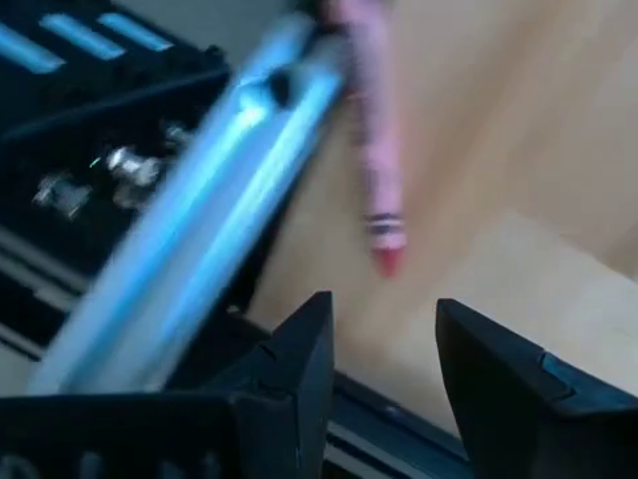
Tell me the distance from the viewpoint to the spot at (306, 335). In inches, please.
3.2 inches, roughly.
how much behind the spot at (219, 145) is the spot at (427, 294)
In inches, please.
Close to 1.3 inches.
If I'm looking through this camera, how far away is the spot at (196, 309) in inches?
It's about 3.9 inches away.
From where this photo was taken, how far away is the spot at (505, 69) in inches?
3.7 inches, roughly.
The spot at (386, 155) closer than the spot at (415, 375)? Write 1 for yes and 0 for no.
1
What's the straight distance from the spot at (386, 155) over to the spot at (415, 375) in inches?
approx 3.2 inches
